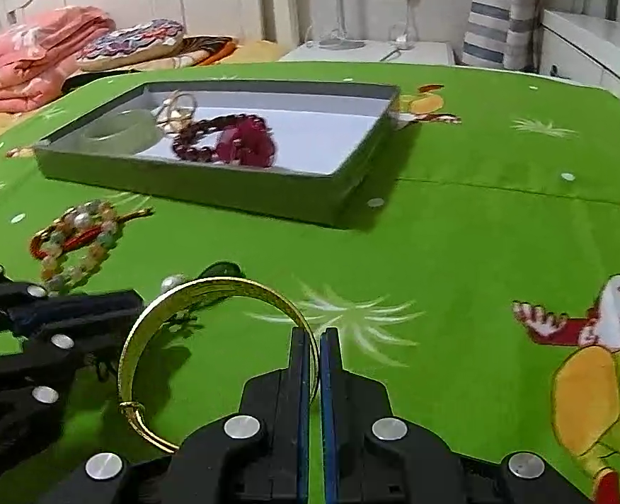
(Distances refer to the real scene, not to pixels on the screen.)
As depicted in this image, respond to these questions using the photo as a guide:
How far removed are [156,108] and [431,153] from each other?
316 mm

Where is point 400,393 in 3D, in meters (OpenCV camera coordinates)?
(0.035, 0.055, 0.162)

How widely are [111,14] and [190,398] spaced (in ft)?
6.131

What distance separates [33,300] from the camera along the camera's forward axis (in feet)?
0.512

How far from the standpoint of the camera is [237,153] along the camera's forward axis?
0.926 feet

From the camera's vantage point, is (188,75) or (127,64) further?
(127,64)

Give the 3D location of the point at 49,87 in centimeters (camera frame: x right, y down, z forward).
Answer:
(-90.6, -56.1, 124.1)

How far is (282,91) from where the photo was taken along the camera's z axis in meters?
0.394

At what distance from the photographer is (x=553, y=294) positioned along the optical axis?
7.56 inches

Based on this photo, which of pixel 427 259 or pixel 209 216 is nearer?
pixel 427 259

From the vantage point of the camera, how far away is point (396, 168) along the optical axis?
0.300 meters

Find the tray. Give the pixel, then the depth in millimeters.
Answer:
[203,192], 274 millimeters

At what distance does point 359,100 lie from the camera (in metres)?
0.367

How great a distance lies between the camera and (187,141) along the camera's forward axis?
1.171ft

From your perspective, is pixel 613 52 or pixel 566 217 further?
pixel 613 52

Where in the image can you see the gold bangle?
(195,299)

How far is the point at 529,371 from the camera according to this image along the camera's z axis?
0.160 metres

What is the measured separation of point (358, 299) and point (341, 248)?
39 millimetres

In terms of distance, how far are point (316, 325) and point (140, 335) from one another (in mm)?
86
